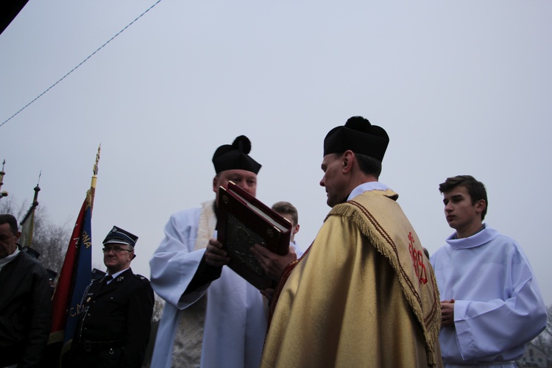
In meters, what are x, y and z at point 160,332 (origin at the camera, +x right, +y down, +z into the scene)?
(-0.80, 1.03, 3.00)

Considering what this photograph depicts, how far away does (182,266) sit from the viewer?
2.86 m

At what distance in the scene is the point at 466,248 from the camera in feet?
12.9

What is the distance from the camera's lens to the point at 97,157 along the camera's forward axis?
22.0ft

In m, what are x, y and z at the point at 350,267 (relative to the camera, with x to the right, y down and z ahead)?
(0.34, 0.38, 1.98)

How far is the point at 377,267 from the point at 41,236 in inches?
1575

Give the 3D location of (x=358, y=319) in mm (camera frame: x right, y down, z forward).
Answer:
(353, 576, 1835)

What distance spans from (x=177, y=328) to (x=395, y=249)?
166 cm

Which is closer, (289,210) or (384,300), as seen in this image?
(384,300)

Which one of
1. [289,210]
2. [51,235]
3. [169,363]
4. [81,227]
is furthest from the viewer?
[51,235]

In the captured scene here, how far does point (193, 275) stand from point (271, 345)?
3.54 ft

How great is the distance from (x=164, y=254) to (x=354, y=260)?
1.55m

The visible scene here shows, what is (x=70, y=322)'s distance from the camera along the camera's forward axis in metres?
5.37

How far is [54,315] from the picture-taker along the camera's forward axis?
552cm

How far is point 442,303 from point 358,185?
1.65 metres

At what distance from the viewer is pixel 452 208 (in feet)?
13.1

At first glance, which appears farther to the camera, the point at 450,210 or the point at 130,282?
the point at 130,282

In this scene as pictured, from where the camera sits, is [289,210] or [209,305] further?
[289,210]

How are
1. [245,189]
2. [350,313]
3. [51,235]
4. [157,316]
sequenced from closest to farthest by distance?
[350,313], [245,189], [157,316], [51,235]

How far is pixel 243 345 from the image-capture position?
115 inches

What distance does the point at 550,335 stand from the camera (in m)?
28.3

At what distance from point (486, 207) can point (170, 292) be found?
298 cm

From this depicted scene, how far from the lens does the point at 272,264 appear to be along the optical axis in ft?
7.91
